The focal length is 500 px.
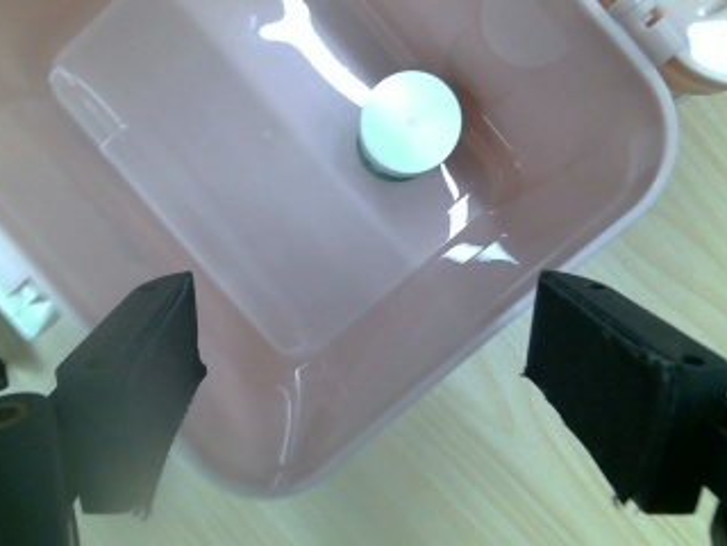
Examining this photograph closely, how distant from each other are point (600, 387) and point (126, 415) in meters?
0.07

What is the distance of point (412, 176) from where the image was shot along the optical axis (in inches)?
8.50

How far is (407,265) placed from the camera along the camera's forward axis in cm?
25.9

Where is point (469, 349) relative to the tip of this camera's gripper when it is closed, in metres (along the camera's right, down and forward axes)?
(0.028, 0.013, 0.018)

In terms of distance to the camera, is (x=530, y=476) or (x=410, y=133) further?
(x=530, y=476)

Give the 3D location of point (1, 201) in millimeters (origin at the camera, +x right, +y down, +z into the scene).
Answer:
(-106, -21, 134)

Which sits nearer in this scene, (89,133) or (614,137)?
(614,137)

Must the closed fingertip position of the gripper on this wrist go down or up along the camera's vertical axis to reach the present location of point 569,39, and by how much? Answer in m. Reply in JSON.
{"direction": "up", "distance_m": 0.072}

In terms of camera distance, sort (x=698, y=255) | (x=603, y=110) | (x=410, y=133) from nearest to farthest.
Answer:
(x=603, y=110) < (x=410, y=133) < (x=698, y=255)

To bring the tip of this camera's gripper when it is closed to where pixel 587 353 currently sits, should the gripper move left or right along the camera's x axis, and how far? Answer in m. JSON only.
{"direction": "right", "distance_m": 0.038}

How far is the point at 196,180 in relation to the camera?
0.819 feet

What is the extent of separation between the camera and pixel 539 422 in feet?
0.89

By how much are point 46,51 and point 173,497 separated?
0.24m

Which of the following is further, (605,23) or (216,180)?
(216,180)

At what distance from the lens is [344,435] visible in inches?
5.53

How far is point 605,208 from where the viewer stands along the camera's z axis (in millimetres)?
146

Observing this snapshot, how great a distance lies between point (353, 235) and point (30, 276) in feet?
0.52

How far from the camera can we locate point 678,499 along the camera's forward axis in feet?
0.24

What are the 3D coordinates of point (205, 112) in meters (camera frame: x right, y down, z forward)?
(-0.081, -0.082, 0.247)

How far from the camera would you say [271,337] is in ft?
0.85

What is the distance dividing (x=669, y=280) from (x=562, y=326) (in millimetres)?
214

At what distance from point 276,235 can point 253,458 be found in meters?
0.13

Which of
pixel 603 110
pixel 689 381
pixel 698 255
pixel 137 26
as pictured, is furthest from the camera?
pixel 698 255

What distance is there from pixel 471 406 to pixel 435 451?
0.103 ft

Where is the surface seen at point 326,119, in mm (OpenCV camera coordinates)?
(-20, -78, 250)

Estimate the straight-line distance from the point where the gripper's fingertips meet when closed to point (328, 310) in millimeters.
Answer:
148

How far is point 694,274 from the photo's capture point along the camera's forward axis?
0.27 m
